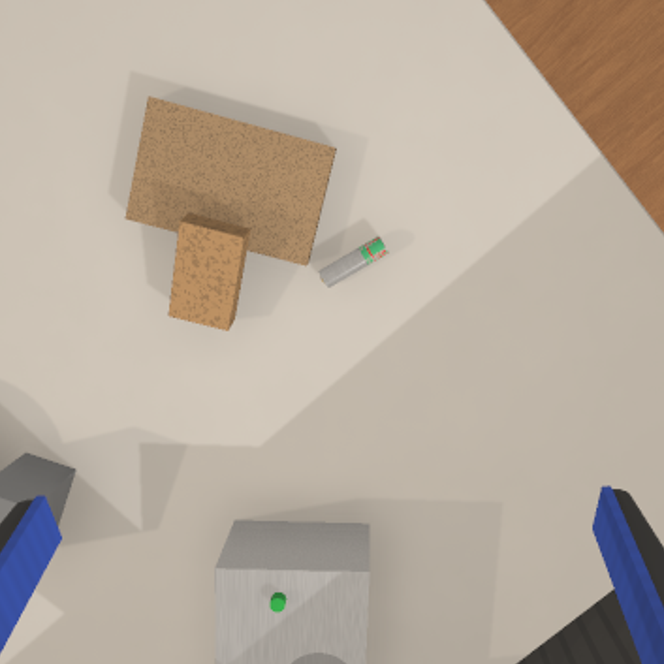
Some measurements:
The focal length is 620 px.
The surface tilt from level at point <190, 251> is 16 deg.
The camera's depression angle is 77 deg.
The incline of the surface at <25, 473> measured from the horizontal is 90 deg.
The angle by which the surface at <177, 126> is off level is 0 deg.
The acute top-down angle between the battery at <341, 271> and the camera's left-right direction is 31 deg.
